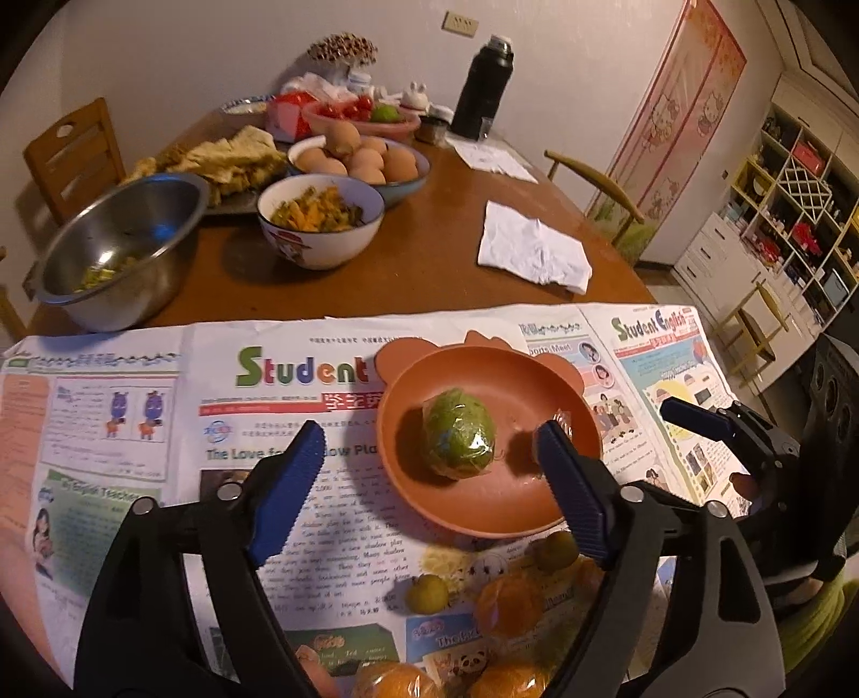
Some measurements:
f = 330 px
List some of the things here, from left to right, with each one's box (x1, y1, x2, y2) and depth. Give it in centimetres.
- white ceramic bowl: [257, 174, 384, 270]; 24.5 cm
- white ceramic bowl: [287, 135, 431, 209]; 33.6 cm
- brown egg: [295, 147, 327, 172]; 33.2 cm
- brown egg: [310, 158, 347, 175]; 32.9 cm
- brown egg: [326, 121, 361, 158]; 33.9 cm
- brown egg: [347, 148, 384, 171]; 35.5 cm
- brown egg: [348, 166, 386, 185]; 33.6 cm
- brown egg: [361, 136, 388, 154]; 39.7 cm
- brown egg: [383, 159, 418, 183]; 37.2 cm
- green wrapped fruit: [423, 388, 496, 480]; 17.3 cm
- black thermos bottle: [450, 35, 513, 140]; 56.6 cm
- orange fruit: [474, 574, 544, 639]; 12.1 cm
- white paper napkin: [477, 201, 592, 294]; 39.6 cm
- wooden chair: [544, 150, 645, 245]; 100.9 cm

